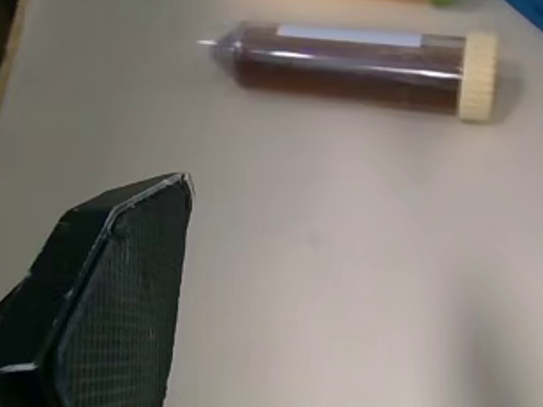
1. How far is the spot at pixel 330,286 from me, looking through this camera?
0.201 metres
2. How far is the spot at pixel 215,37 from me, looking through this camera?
0.278 metres
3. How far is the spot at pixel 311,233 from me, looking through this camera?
0.213 metres
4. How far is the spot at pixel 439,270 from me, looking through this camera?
0.201 metres
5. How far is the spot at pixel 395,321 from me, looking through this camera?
0.191 metres
